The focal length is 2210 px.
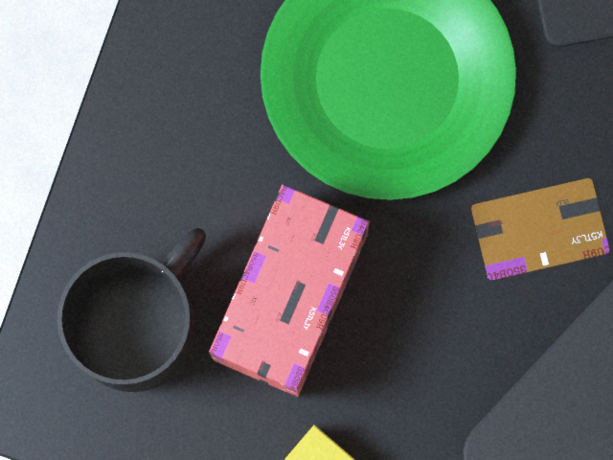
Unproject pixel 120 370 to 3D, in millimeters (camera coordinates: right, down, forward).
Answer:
(-127, 96, 1505)

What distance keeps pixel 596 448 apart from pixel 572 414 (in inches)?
1.11

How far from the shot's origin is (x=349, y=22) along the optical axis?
1537 mm

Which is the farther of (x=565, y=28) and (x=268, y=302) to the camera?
(x=565, y=28)

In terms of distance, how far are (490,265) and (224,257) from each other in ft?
0.601

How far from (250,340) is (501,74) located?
0.855ft

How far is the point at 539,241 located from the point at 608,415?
128 millimetres

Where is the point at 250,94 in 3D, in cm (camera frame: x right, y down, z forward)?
(-3.9, -9.4, 153.5)

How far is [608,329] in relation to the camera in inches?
59.11

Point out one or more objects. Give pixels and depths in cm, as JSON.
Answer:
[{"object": "plate", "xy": [388, 90], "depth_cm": 153.0}, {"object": "box", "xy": [289, 290], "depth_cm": 144.0}]

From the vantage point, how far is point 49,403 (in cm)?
150.6

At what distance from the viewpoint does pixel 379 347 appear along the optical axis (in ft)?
4.955

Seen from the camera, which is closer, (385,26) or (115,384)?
(115,384)

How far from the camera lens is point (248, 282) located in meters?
1.441

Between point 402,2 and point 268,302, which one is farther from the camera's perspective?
point 402,2

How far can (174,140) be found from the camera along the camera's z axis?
1.531m

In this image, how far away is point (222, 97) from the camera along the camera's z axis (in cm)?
153.5

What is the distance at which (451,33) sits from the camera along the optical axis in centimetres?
153.3
